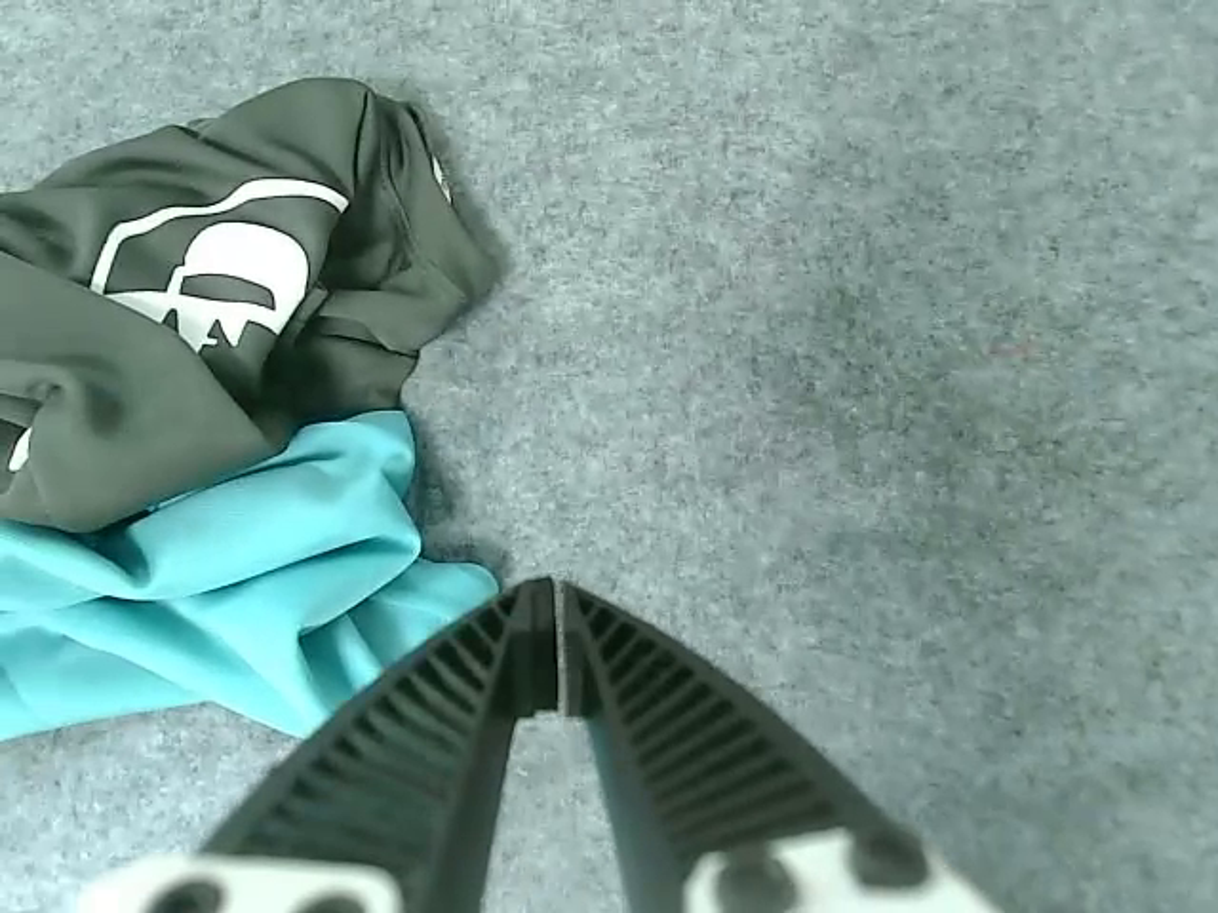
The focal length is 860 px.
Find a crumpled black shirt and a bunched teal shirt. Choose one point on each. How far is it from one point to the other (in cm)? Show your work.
Crumpled black shirt: at (212, 286), depth ~ 26.5 cm
Bunched teal shirt: at (238, 573), depth ~ 25.6 cm
Gap in the image plane ~ 8.8 cm
Depth gap = 26.5 - 25.6 = 0.9 cm
Straight-line distance = sqrt(gap in the image plane**2 + depth gap**2) = sqrt(8.8**2 + 0.9**2) = 8.8 cm
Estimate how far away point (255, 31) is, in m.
0.321
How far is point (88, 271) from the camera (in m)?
0.260
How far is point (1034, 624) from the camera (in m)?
0.268
